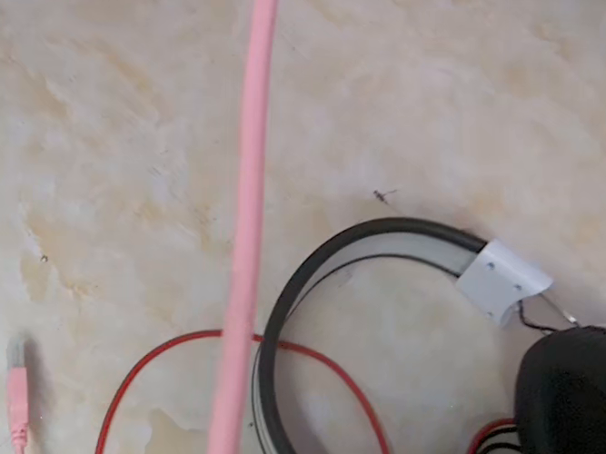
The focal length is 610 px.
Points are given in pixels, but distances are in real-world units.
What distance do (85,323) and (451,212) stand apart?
0.774ft

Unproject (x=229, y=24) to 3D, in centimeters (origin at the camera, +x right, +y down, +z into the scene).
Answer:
(-5.4, -12.7, 41.8)

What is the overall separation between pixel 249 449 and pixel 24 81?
0.794ft

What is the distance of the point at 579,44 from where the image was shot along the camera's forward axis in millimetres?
508

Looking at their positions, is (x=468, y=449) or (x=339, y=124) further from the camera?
(x=339, y=124)

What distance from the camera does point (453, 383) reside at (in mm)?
362

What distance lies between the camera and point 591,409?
0.307 metres

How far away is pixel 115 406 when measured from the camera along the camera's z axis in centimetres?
29.7

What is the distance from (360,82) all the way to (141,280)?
20.1 centimetres

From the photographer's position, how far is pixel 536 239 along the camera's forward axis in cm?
42.2

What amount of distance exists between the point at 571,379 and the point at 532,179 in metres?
0.163

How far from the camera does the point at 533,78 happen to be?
0.480 metres

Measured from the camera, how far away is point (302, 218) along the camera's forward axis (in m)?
0.375

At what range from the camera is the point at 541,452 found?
1.100ft

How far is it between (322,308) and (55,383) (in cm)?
15.2

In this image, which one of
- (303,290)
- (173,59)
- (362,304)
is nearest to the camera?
(303,290)

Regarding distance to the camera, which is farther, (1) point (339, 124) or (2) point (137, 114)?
(1) point (339, 124)

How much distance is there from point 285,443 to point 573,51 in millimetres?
371

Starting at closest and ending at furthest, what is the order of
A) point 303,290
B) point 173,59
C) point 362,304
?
point 303,290
point 362,304
point 173,59

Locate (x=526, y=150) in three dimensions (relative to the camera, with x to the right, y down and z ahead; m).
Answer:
(0.144, -0.047, 0.451)

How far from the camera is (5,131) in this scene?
0.338m

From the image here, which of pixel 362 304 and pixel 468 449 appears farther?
pixel 362 304

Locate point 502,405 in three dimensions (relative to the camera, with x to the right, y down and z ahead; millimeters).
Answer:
(108, 96, 366)
